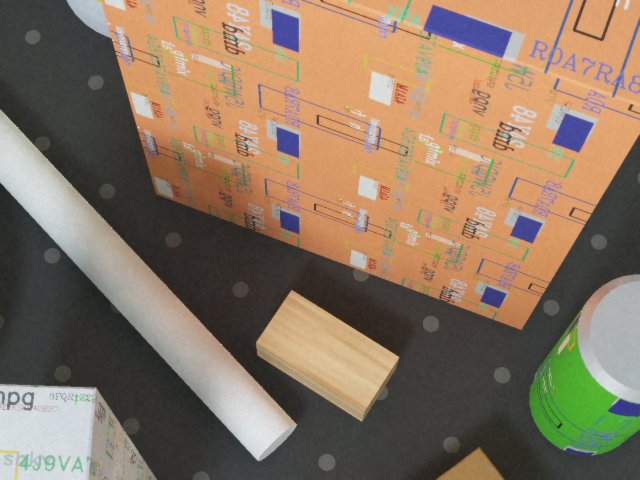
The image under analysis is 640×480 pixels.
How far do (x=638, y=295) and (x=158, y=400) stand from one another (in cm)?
24.4

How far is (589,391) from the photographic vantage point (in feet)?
1.898

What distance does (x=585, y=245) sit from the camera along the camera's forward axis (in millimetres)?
716

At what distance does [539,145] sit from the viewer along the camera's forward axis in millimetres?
494

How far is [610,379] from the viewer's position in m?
0.559

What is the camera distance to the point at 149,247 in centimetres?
71.3

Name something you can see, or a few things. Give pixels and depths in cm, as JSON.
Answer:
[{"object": "block", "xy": [326, 355], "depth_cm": 67.1}]

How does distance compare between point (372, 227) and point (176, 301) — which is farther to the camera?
point (176, 301)

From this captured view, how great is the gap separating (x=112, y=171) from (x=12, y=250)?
0.209ft

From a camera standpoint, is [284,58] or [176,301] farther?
[176,301]

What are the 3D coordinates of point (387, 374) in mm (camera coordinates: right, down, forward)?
(32, 63, 668)

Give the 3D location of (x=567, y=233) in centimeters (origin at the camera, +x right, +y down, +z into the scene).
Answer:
(9.7, -0.3, 56.0)

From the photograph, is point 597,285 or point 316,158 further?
point 597,285

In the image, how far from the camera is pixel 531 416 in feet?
2.261

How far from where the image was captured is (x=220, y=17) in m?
0.495

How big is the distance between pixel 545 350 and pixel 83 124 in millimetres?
260

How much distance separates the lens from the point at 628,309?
567 mm

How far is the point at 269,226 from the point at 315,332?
0.061 metres
